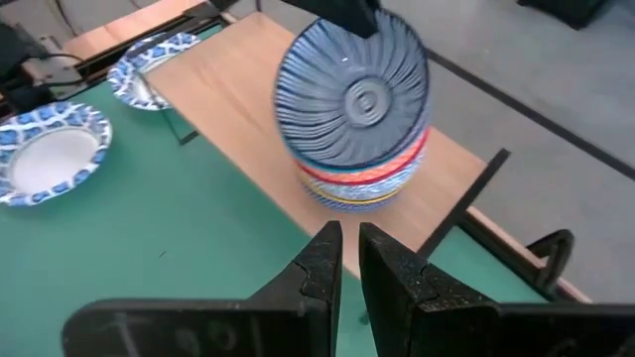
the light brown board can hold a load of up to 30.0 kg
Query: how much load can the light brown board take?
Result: the light brown board can hold up to 30.0 kg.
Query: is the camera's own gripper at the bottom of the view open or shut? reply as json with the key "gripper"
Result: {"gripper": "open"}
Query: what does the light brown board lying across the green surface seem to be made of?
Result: wood
Query: In this camera frame, is the ray-patterned bowl at (352, 99) above or below where the gripper is pointing, i.e. should it move up or down?
Result: Up
Query: How far to the left or right of where the gripper is pointing is the ray-patterned bowl at (352, 99)?
Result: Right by 1.6 centimetres
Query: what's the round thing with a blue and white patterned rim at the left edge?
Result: a plate or shallow bowl
Query: What forward advance puts the fingertips level with the ray-patterned bowl at (352, 99)?
Result: 18.8 centimetres
